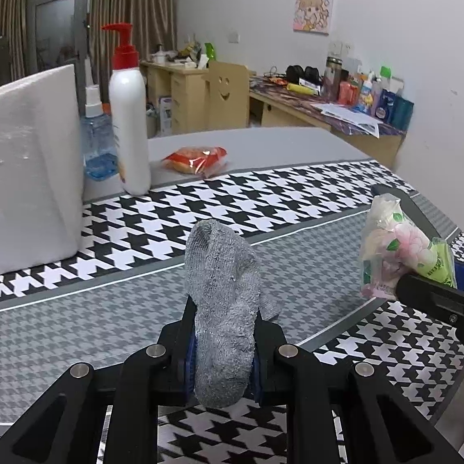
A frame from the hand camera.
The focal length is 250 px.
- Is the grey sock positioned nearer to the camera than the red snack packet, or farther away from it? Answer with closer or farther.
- closer
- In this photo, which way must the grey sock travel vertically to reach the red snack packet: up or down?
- up
